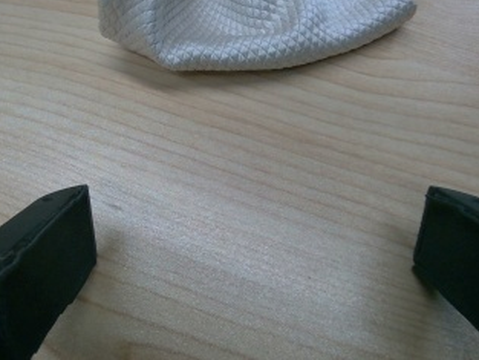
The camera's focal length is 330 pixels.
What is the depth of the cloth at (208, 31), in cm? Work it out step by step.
Actual span ≈ 11.1 cm
Edge pixels: (101, 31), (391, 31)
Apparent span = 391 - 101 = 290 px
Distance = focal length × actual span / apparent span = 330 × 11.1 / 290 = 12.6 cm
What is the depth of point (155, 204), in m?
0.10
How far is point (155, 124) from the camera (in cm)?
11.6
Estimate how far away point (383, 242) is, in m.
0.10
